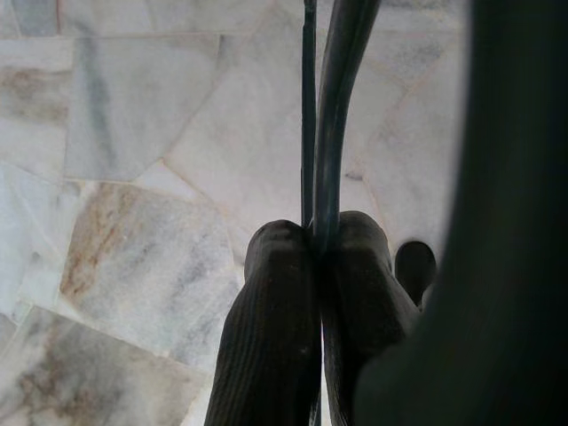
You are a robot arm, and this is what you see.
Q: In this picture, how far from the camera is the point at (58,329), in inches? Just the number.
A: 31.6
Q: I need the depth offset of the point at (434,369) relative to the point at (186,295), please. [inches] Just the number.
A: -26.4
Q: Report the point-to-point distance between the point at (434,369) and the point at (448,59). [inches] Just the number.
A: 27.5
